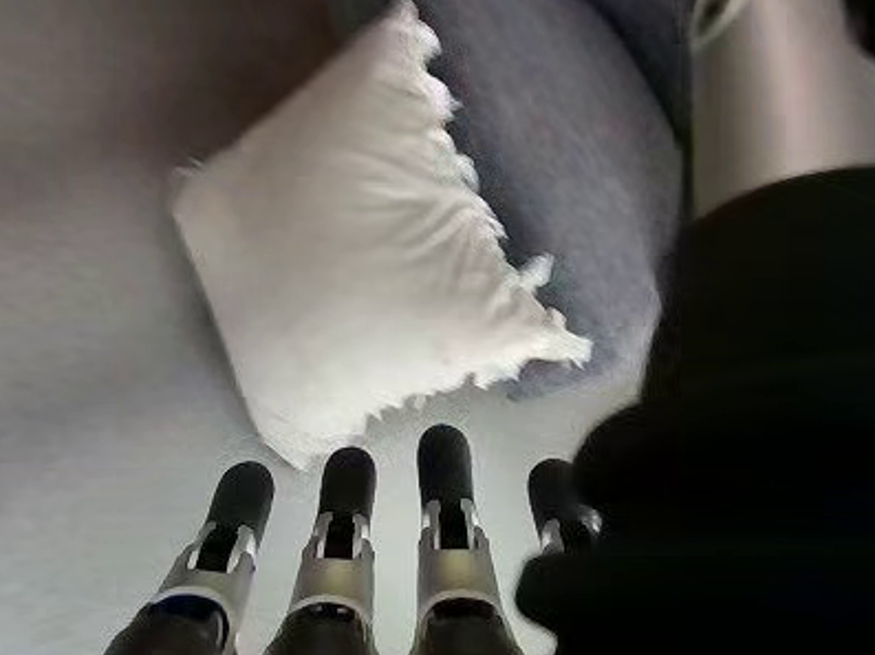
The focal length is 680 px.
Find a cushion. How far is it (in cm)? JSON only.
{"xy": [342, 237], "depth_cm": 72.4}
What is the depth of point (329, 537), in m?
0.13
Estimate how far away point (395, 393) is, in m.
0.79
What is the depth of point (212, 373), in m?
0.88
